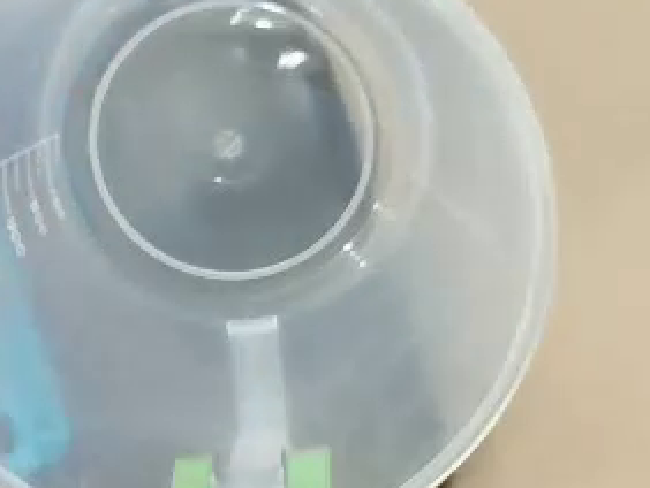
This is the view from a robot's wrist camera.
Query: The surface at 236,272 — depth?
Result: 20.0 cm
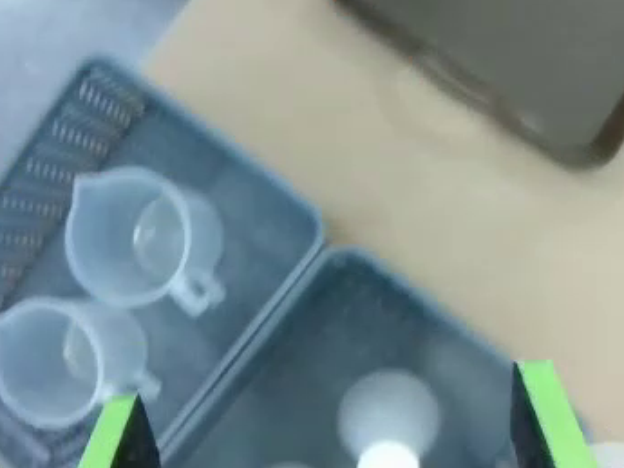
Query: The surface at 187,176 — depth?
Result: 55.9 cm
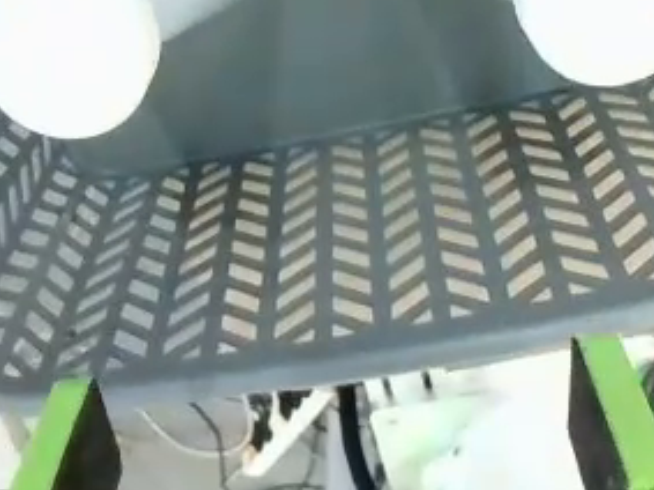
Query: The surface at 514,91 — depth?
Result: 31.6 cm
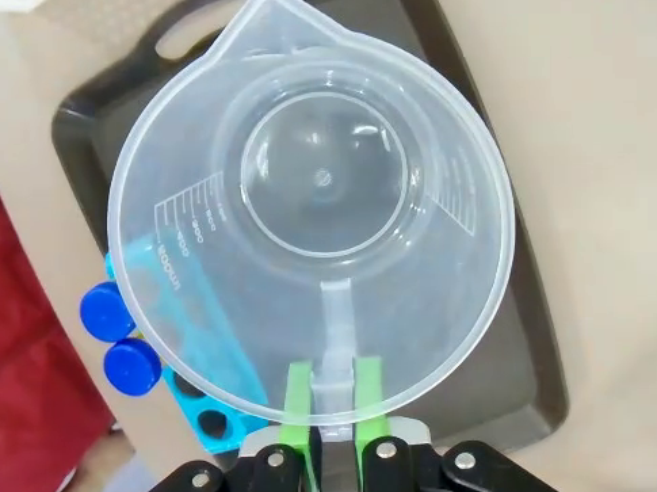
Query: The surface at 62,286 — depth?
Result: 38.0 cm
